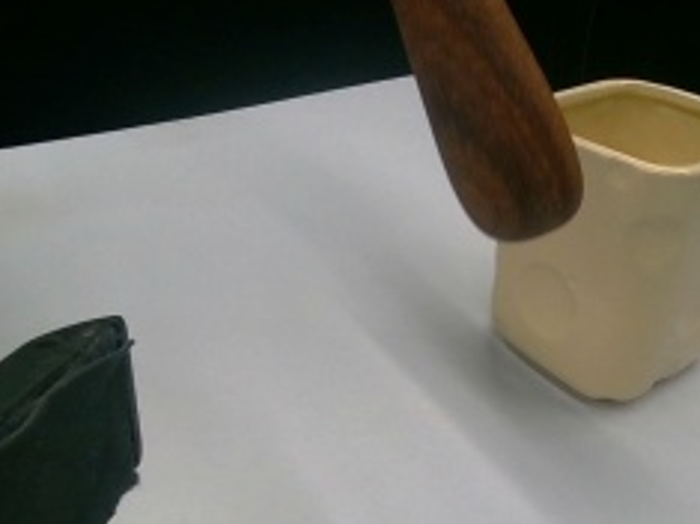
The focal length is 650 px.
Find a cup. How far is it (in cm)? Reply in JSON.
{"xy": [612, 287], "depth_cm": 23.3}
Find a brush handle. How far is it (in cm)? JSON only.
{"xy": [498, 126], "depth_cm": 15.2}
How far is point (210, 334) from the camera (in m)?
0.31
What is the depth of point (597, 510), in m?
0.23
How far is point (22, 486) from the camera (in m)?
0.06
